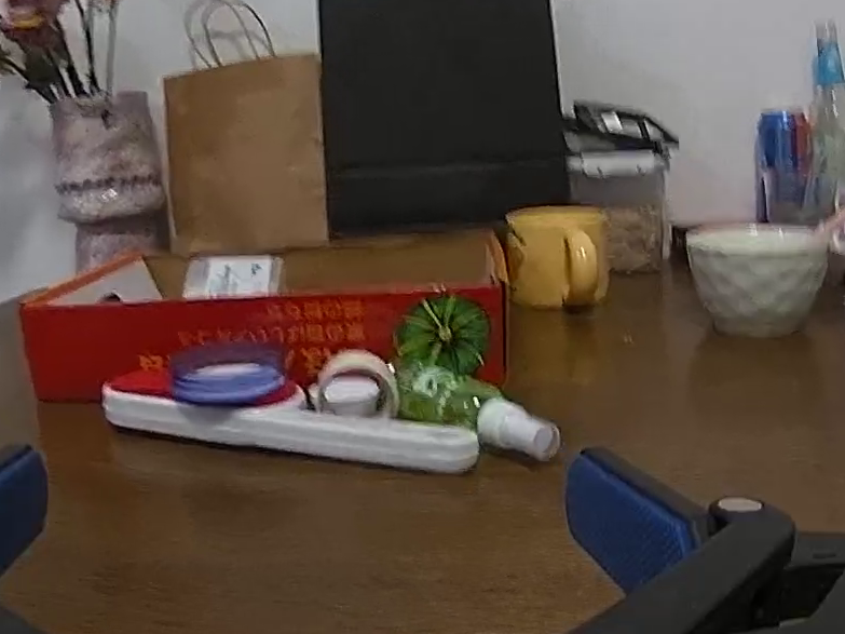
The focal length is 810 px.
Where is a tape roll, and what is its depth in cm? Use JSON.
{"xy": [346, 364], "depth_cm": 44.1}
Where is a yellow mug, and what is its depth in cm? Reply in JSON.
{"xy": [556, 247], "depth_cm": 69.0}
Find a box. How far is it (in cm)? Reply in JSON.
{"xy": [112, 321], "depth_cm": 52.5}
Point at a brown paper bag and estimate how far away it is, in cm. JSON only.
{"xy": [244, 125], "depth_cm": 93.2}
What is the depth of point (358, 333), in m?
0.498
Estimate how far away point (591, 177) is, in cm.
80.7
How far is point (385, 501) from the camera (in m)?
0.361
